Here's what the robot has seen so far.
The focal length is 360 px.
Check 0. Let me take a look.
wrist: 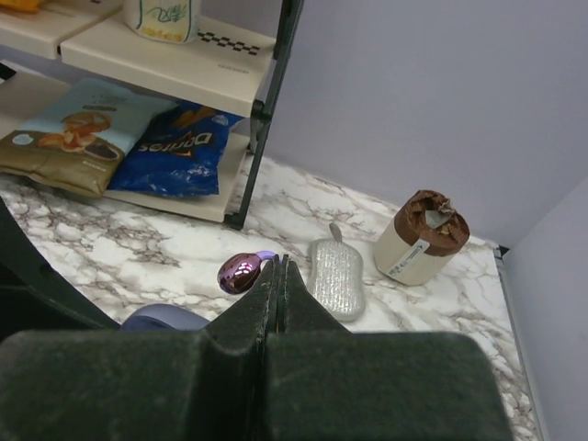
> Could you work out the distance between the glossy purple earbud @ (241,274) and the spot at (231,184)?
50.0 centimeters.
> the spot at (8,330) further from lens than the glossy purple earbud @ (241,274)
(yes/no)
Yes.
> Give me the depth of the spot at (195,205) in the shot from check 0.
56.7 centimeters.
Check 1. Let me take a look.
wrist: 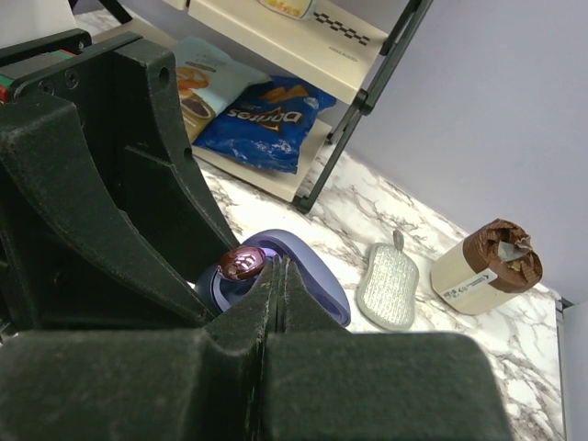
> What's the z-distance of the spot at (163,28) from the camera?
75.2 centimeters.
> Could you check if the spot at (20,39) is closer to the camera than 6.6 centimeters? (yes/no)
No.
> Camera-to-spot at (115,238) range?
10.8 centimeters.
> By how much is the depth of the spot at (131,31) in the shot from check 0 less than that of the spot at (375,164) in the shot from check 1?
25.9 centimeters.
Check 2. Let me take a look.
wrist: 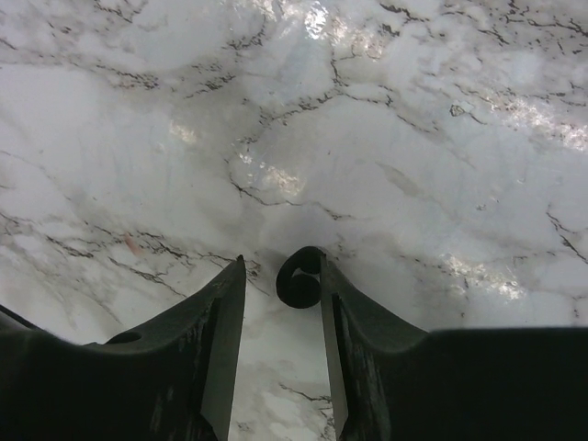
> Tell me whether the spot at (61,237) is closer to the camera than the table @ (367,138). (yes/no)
No.
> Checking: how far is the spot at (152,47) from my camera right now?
15.1 centimeters.
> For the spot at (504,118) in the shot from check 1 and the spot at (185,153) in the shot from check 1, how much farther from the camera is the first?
44.6 centimeters.
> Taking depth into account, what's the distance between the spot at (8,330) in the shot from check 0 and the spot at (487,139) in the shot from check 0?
70.7 centimeters.
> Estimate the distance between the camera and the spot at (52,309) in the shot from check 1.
12.1 centimeters.
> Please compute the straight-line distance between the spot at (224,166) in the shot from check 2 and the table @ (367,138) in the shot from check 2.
6.3 centimeters.
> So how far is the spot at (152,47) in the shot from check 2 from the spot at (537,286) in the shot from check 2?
18.5 centimeters.
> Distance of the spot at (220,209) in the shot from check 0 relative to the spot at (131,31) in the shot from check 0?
27.6 centimeters.
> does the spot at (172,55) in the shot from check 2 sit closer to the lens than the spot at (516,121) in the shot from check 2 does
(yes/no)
No.
